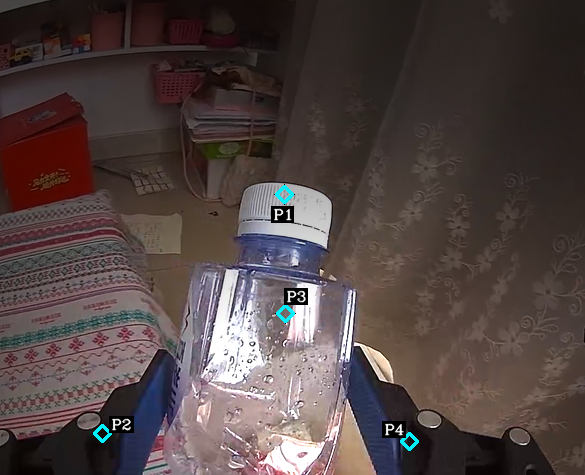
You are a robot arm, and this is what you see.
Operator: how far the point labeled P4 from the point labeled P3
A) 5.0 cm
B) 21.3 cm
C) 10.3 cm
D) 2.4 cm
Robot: A)
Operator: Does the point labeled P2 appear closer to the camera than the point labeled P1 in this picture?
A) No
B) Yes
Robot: B)
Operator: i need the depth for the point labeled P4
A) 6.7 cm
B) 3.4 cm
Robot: A)
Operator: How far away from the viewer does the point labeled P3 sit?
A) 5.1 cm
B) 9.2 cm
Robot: B)
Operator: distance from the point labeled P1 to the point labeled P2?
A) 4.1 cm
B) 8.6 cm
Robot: B)
